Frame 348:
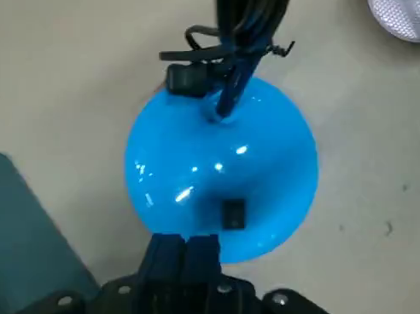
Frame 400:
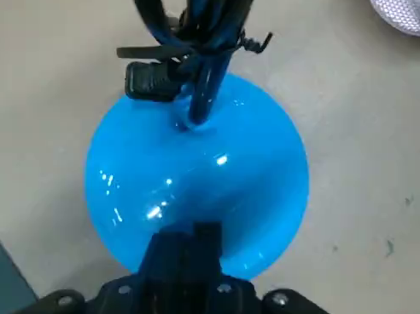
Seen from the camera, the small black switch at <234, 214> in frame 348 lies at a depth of 20.5 cm.
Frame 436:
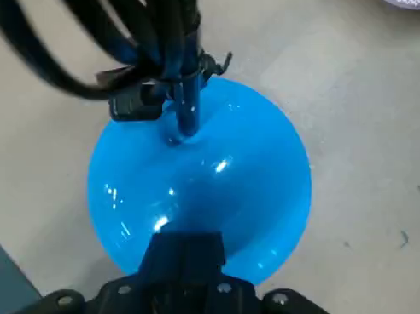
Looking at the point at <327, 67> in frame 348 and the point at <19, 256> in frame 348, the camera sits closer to the point at <19, 256> in frame 348.
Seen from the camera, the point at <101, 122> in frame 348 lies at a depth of 24.1 cm.
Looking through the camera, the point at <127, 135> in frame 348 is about 24.1 cm away.
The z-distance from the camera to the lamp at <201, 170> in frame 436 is 20.6 cm.
